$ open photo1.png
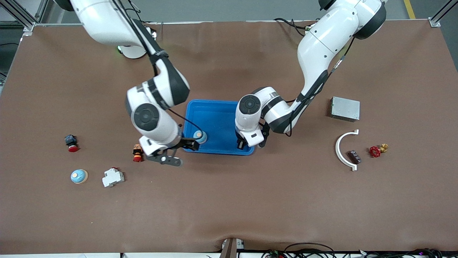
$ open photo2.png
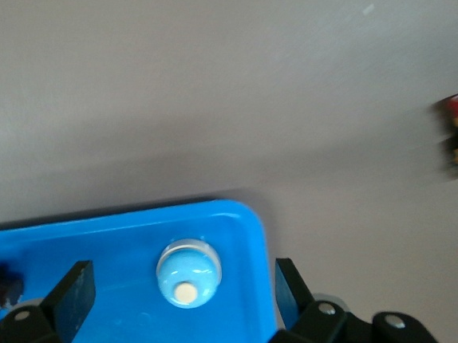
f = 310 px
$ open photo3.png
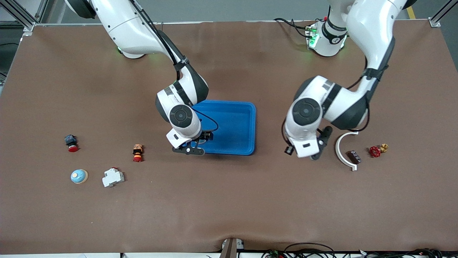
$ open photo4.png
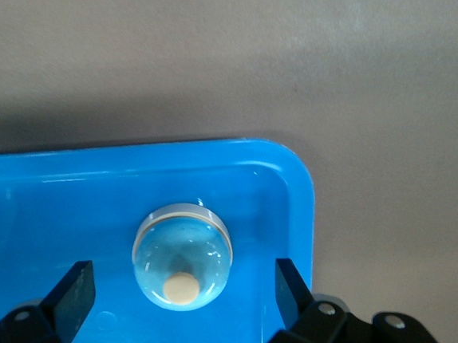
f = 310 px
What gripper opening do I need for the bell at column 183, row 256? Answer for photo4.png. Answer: 6.1 centimeters.
